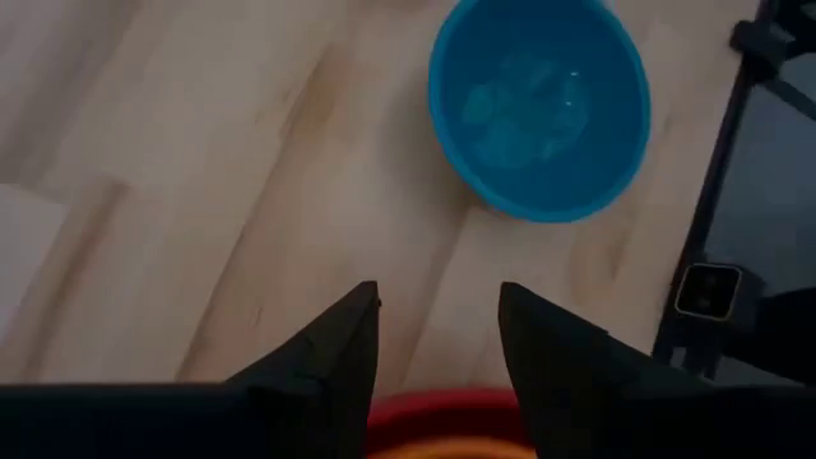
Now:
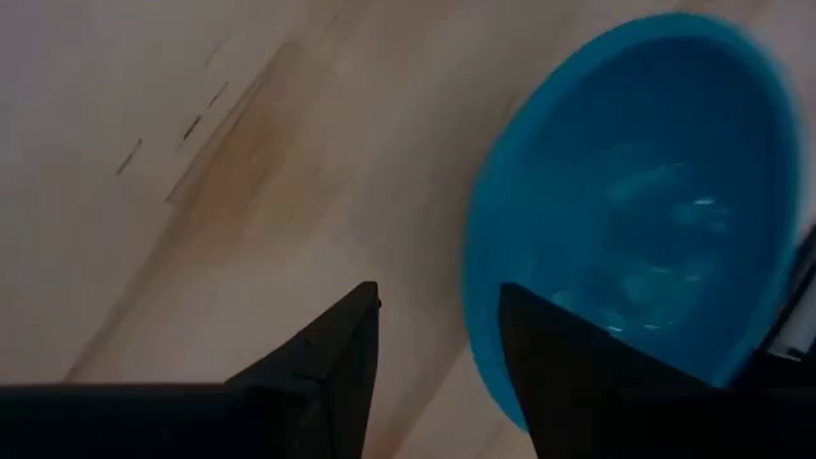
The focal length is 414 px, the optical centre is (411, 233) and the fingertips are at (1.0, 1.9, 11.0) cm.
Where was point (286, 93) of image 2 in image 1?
[334, 71]
